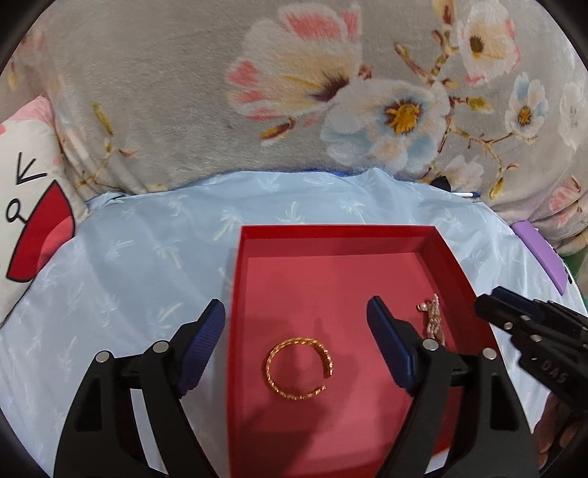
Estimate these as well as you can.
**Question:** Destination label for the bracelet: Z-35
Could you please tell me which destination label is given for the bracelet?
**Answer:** The destination label for the bracelet is Z-35.

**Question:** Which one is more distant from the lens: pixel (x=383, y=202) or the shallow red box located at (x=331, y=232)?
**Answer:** pixel (x=383, y=202)

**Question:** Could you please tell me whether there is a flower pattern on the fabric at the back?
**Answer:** Yes, there is.

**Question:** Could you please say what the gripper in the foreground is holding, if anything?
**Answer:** Nothing.

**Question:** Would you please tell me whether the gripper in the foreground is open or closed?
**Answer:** It is open.

